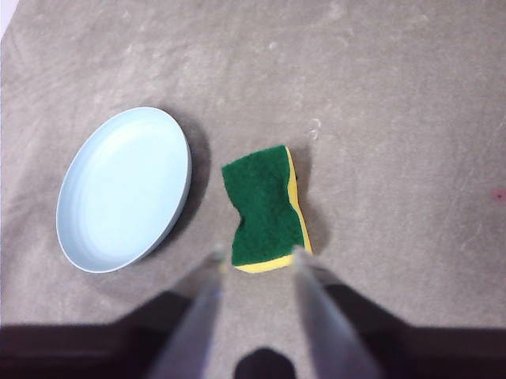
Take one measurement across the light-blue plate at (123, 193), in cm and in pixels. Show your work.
Physical size: about 19.4 cm
Edges: (84, 269), (163, 112)
Apparent size = sqrt((163 - 84)^2 + (269 - 112)^2) = 176 px
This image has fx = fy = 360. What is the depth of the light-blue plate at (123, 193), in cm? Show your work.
Depth = focal length * physical size / apparent size = 360 * 19.4 / 176 = 39.7 cm
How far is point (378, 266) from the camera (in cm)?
27.9
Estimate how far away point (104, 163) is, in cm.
46.2
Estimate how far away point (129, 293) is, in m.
0.387
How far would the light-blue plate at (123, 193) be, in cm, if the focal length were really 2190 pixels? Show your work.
Depth = focal length * physical size / apparent size = 2190 * 19.4 / 176 = 241.4 cm
